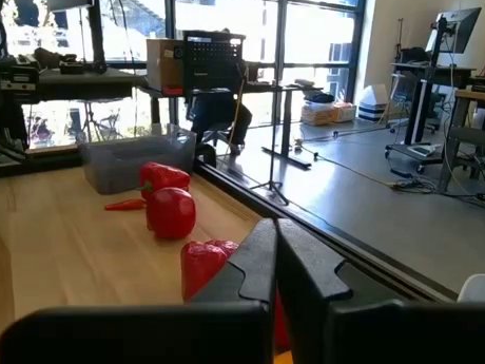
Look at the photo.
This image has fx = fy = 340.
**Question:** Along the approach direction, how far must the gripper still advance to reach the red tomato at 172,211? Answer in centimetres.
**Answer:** 29.2 centimetres

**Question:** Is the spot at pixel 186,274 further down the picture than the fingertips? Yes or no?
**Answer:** yes

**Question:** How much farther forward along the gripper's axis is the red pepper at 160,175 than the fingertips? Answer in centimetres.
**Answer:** 38.8 centimetres

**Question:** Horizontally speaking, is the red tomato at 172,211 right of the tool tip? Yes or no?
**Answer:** no

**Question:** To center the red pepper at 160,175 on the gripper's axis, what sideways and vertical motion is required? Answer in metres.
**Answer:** left by 0.142 metres, down by 0.126 metres

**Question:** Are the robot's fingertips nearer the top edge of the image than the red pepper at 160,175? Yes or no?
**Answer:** no

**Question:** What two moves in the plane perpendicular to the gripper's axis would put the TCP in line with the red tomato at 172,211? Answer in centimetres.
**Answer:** left by 10.5 centimetres, down by 13.8 centimetres

